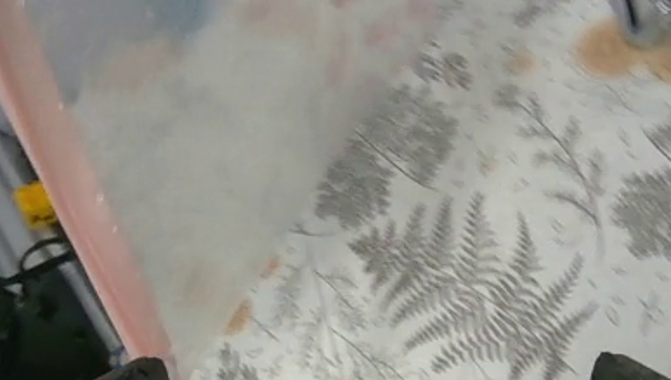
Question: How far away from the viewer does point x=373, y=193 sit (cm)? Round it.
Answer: 47

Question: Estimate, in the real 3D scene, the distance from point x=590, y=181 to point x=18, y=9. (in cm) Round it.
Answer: 29

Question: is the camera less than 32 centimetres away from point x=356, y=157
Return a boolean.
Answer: False

